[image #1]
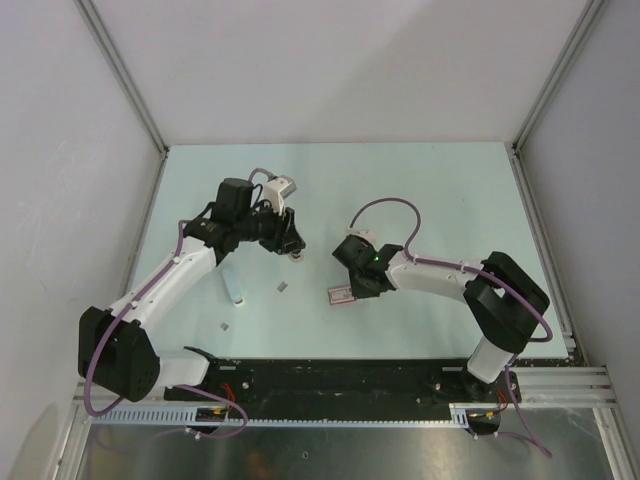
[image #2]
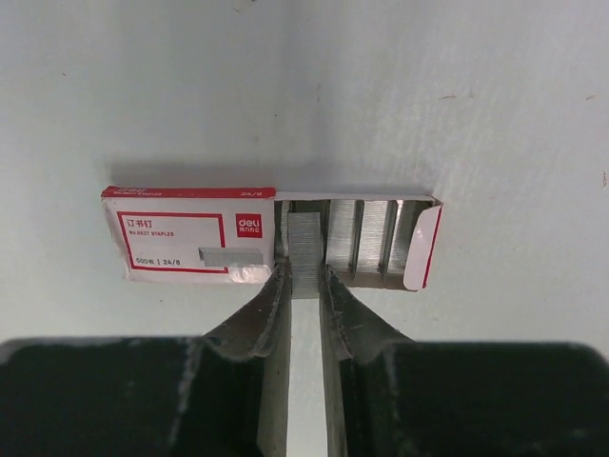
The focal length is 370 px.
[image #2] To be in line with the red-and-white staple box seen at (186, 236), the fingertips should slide 0.046 metres left.
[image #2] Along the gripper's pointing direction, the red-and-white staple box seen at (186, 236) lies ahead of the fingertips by 0.008 metres.
